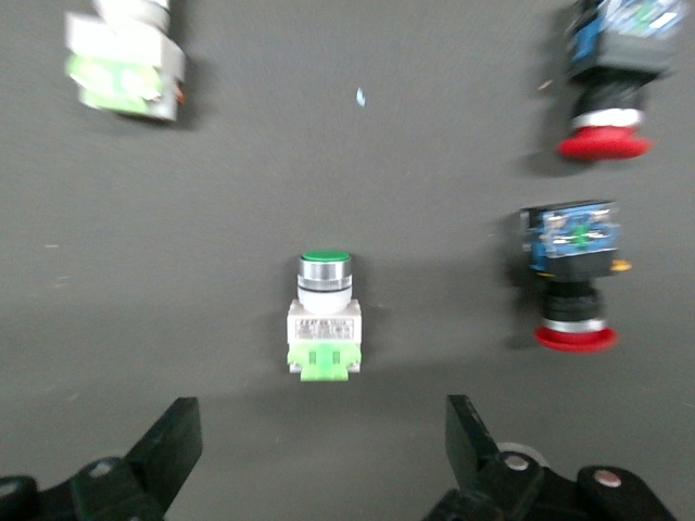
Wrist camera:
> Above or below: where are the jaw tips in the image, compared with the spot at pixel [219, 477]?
above
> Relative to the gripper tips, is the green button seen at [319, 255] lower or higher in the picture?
higher
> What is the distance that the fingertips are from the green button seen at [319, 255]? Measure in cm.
8.5
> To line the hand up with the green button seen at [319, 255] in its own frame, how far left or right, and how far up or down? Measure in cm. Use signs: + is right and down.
[-0.6, -6.2]
